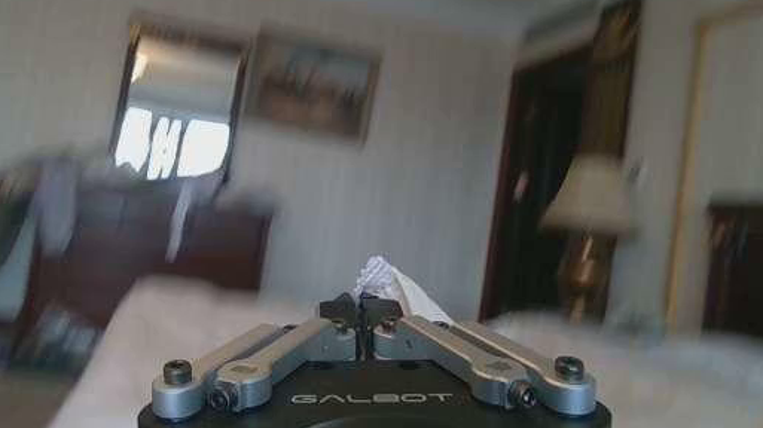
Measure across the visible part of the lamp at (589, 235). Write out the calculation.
Real size: about 70.5 cm
Endpoints: (574, 157), (604, 307)
Size in the image = sqrt((604 - 574)^2 + (307 - 157)^2) = 153 px
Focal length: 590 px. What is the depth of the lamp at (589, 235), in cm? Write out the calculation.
Depth = focal length * real size / size in the image = 590 * 70.5 / 153 = 271.9 cm
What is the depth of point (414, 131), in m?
3.916
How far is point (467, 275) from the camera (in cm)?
396.3
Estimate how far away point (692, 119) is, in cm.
251.1
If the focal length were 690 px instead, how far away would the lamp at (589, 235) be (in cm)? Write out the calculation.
Depth = focal length * real size / size in the image = 690 * 70.5 / 153 = 317.9 cm
